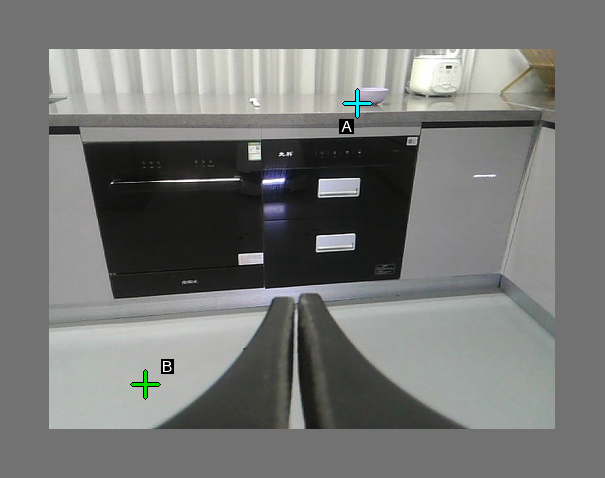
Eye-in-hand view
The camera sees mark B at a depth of 1.30 m.
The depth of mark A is 1.59 m.
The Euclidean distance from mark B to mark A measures 1.28 m.
